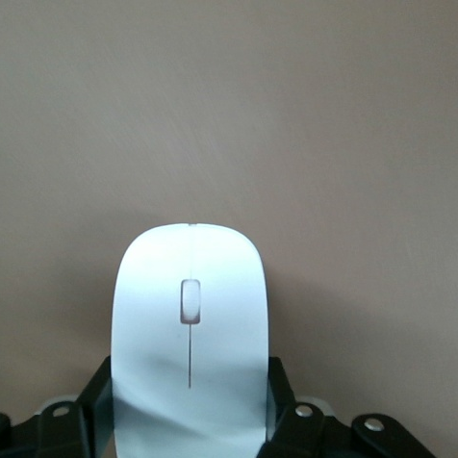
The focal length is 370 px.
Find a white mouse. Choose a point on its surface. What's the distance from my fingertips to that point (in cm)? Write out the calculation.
Where the fingertips would meet: at (192, 376), depth ~ 16.4 cm
White mouse: at (190, 363), depth ~ 13.3 cm
Forward = object depth - fingertip depth = 13.3 - 16.4 = -3.1 cm
Right of the fingertips ~ 0.1 cm
Down from the fingertips ~ -1.7 cm
Straight-line distance = sqrt(forward**2 + right**2 + down**2) = sqrt((-3.1)**2 + 0.1**2 + (-1.7)**2) = 3.5 cm
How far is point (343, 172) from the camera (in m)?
0.18
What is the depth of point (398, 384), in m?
0.19
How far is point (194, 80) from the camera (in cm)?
18.0
